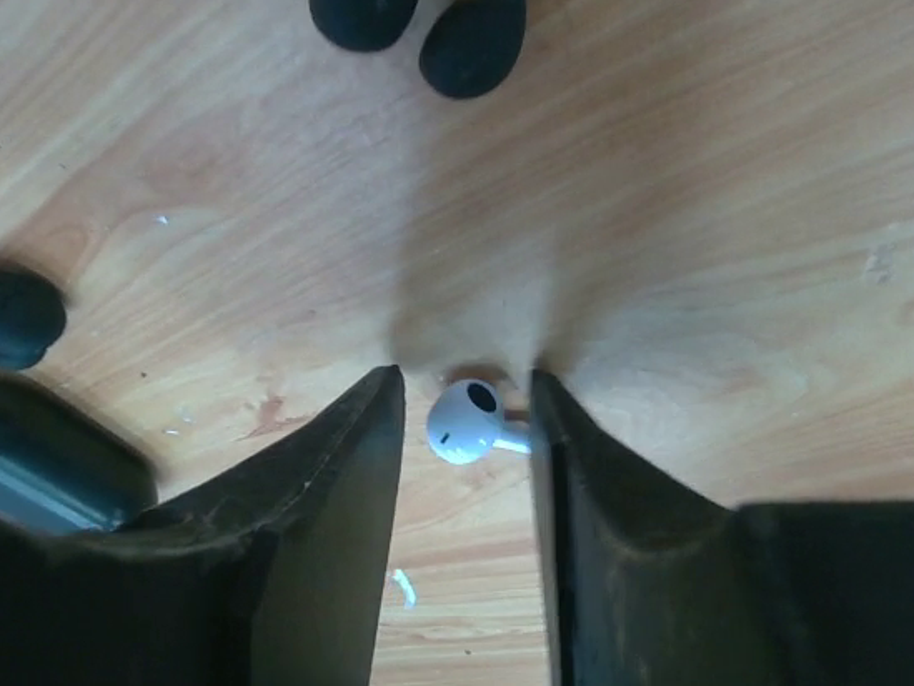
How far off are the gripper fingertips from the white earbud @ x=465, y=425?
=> Approx. 10 millimetres
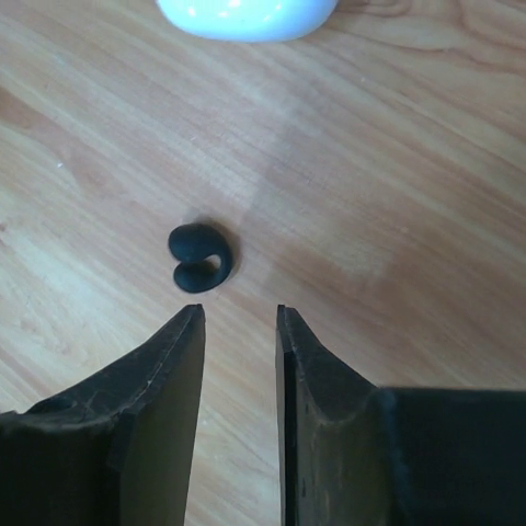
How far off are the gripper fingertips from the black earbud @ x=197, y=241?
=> Approx. 32 millimetres
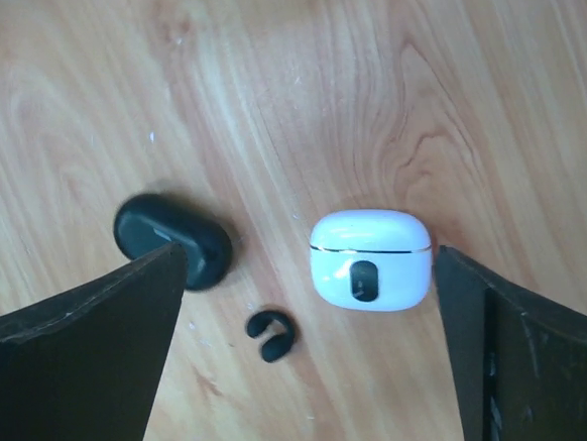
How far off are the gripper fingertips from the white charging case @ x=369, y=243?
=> Approx. 43 millimetres
